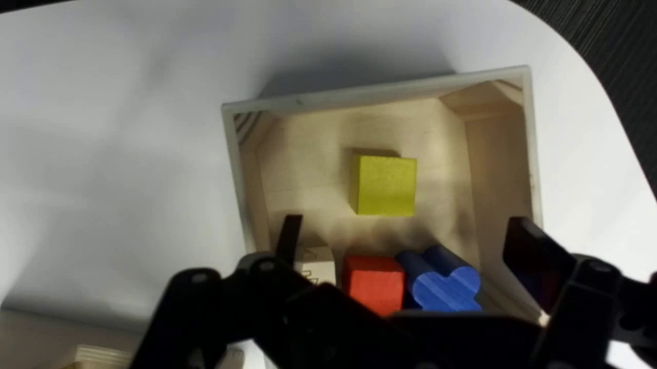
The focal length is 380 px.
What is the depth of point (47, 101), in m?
0.20
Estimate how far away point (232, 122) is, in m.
0.15
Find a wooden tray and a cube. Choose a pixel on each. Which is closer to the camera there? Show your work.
Wooden tray: at (303, 169), depth ≈ 21.7 cm
Cube: at (387, 186), depth ≈ 19.2 cm
Depths: 19.2 < 21.7
Closer: cube
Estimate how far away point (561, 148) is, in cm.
23.2
